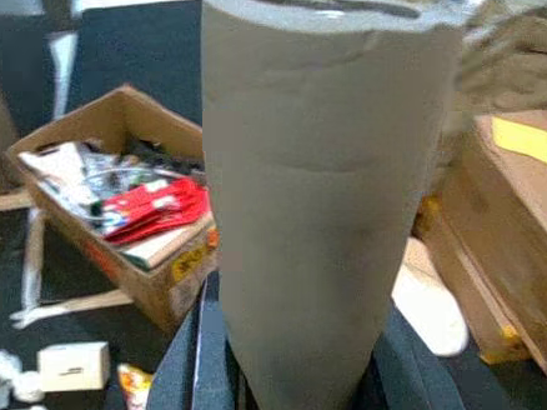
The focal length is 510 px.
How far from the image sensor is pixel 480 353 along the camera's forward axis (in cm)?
90.1

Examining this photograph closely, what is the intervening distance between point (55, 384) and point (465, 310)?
72.3 centimetres

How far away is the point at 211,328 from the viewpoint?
0.240ft

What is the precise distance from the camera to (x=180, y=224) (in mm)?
890

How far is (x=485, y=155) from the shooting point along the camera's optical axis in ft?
2.75

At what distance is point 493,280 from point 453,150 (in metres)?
0.24

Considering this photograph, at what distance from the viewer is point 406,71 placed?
51 mm

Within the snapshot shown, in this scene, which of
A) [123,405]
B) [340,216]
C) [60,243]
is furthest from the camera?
[60,243]

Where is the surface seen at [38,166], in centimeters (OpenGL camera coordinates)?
(-48.9, 7.9, -101.9)

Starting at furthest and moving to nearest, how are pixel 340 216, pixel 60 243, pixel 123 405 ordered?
pixel 60 243, pixel 123 405, pixel 340 216

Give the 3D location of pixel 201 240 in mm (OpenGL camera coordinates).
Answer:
(-126, -62, -874)

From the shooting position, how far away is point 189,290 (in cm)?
90.9

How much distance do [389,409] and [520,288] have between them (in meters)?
0.84

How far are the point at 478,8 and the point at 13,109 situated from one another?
3.022 feet

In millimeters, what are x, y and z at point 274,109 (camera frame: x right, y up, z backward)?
(0, 10, -52)

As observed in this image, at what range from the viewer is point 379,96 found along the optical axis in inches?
2.05

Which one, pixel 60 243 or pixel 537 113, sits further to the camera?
pixel 60 243

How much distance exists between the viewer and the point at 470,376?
2.867ft

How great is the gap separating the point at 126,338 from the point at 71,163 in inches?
15.57

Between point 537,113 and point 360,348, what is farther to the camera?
point 537,113

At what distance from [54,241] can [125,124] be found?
1.075ft

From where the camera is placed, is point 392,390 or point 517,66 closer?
point 392,390

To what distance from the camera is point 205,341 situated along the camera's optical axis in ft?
0.23
